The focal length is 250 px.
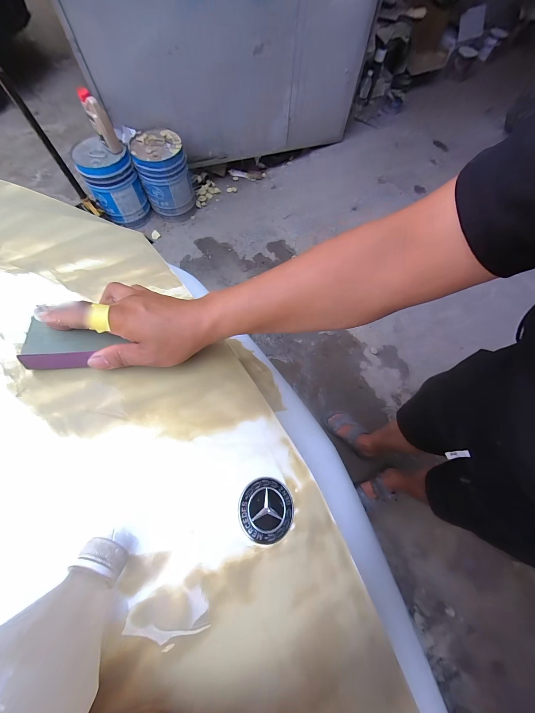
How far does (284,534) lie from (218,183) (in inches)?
76.85

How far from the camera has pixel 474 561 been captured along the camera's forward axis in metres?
0.949

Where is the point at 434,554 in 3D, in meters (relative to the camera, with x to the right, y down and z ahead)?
(0.627, 0.744, 0.956)

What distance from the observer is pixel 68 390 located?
0.253 meters

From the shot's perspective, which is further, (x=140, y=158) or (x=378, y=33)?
(x=378, y=33)

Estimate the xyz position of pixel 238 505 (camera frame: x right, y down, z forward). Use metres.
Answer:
(-0.027, 0.140, 0.240)

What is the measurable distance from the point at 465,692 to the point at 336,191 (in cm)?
219.7

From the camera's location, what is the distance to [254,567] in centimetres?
22.1

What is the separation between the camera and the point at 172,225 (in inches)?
59.44

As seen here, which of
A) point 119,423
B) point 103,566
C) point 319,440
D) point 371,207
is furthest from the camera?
point 371,207

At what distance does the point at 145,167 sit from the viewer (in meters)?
1.242

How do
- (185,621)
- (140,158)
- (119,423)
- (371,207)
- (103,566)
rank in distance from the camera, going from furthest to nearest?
(371,207)
(140,158)
(119,423)
(185,621)
(103,566)

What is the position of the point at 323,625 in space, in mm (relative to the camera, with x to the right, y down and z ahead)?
(48, 233, 221)

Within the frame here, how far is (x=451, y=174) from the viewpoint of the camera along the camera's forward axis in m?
1.643

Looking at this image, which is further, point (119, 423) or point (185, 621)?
point (119, 423)

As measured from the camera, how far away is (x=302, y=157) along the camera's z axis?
167.5 centimetres

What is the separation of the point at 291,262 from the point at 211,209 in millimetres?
1606

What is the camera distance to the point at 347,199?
1.548m

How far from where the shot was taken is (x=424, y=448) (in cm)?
72.6

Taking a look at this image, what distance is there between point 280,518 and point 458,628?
46.05 inches

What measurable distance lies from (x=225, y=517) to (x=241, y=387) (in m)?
0.134

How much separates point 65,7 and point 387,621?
2.039 meters

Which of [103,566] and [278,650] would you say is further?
[278,650]
